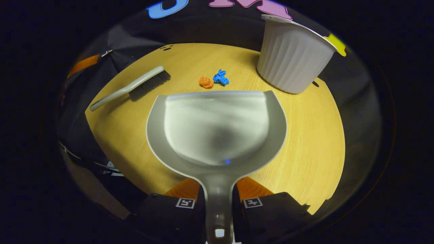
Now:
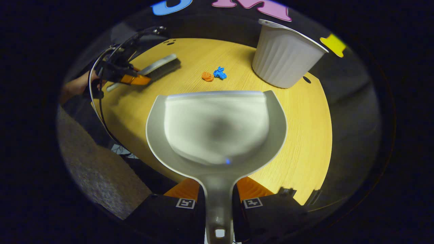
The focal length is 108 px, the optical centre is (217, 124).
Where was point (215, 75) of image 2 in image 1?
[215, 80]
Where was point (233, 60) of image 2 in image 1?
[235, 63]
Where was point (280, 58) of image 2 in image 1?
[291, 58]
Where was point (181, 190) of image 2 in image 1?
on the gripper
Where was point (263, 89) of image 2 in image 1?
hidden
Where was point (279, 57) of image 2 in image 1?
[290, 56]
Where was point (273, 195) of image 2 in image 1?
on the gripper
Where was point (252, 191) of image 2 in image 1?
on the gripper
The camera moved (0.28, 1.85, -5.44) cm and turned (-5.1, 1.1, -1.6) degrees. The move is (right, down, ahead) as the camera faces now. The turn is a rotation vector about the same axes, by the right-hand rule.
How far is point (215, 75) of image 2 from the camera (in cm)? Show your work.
Match in image 1: (215, 80)
Lens distortion: too large to triangulate
Depth by eye ≈ 30.8 cm
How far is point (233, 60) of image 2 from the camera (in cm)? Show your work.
Match in image 1: (235, 63)
Lens distortion: too large to triangulate
Depth by eye ≈ 37.2 cm
